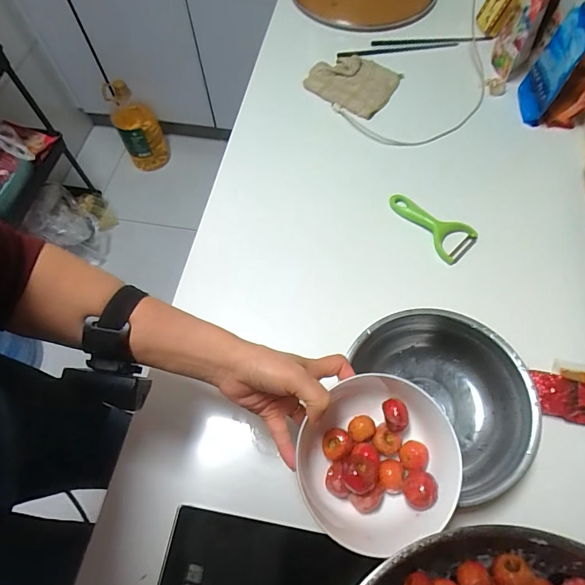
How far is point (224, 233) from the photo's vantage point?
127.6cm

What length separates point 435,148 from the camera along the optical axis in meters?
0.703

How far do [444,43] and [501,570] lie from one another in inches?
33.83

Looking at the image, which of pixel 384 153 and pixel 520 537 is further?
pixel 384 153

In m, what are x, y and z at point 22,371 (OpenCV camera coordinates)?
(-0.305, 0.090, 0.450)

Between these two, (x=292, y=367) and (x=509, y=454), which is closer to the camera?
(x=292, y=367)

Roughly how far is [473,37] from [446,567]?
2.780ft

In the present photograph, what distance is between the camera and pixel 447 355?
1.593 feet

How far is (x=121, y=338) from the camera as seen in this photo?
336mm

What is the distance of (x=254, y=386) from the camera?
0.341 metres

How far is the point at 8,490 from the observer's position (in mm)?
391

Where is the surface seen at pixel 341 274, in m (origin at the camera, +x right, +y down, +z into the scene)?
(0.133, -0.048, 1.081)

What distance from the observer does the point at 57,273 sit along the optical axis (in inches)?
12.51

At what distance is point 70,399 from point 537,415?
1.838 ft

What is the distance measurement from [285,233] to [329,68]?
1.466 feet

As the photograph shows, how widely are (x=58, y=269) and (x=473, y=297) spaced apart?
0.880 meters

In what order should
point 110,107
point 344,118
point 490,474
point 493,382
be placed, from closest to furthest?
point 490,474
point 493,382
point 344,118
point 110,107

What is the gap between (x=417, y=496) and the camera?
0.341 metres

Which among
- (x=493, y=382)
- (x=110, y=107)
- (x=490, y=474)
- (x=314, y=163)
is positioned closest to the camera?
(x=490, y=474)

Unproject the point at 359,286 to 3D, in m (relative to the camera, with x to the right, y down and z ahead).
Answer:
(0.182, -0.018, 1.087)

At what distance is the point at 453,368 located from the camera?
487 mm

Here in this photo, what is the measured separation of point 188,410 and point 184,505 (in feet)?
0.336

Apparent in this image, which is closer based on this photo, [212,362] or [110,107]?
[212,362]
